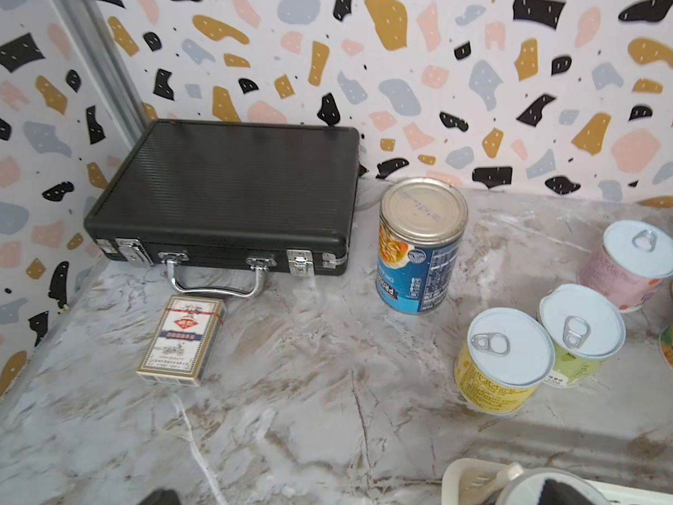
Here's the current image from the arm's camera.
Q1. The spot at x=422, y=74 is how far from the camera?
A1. 47.8cm

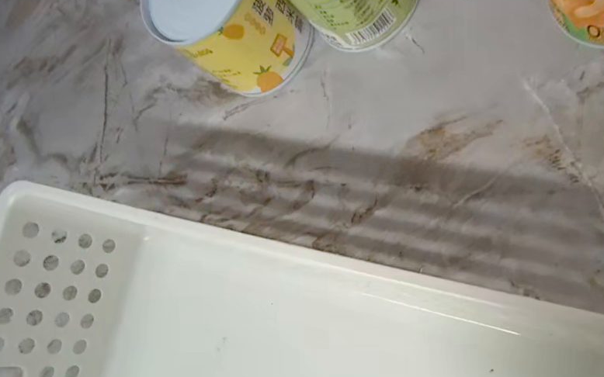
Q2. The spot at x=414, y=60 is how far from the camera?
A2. 30.7cm

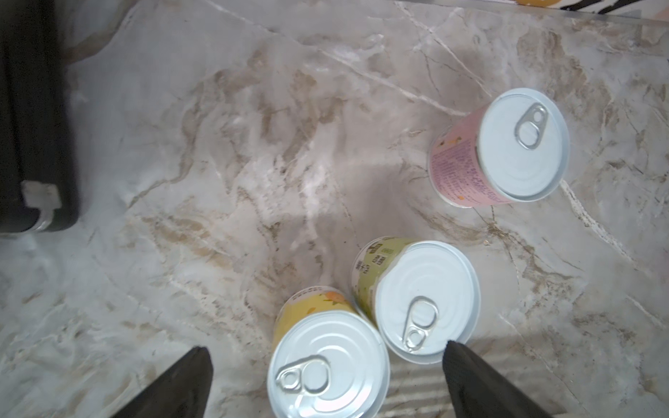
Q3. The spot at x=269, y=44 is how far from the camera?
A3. 20.6cm

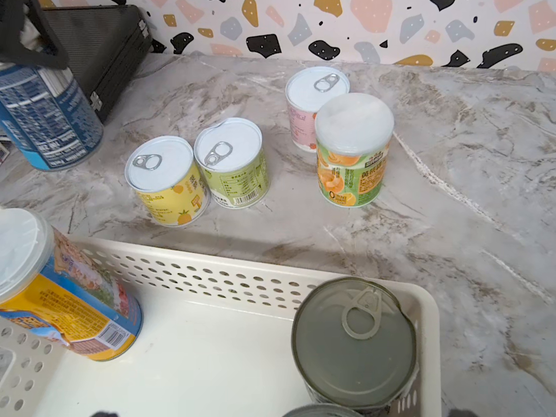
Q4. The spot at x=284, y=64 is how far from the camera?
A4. 55.0cm

